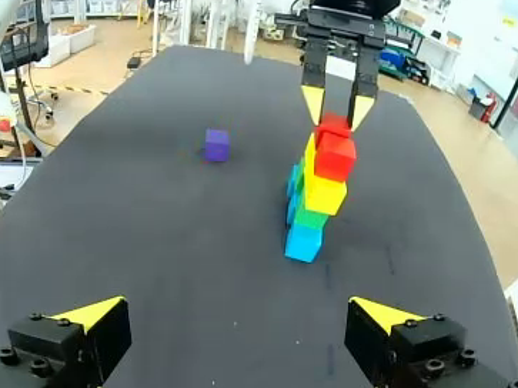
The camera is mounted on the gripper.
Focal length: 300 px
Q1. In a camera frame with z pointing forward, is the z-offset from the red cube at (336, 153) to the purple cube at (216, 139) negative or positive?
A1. positive

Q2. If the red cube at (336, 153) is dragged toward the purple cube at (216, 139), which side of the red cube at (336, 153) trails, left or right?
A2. right

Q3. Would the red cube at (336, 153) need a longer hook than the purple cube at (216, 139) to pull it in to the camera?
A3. no

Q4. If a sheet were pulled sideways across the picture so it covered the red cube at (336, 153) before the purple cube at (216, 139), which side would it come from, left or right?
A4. right

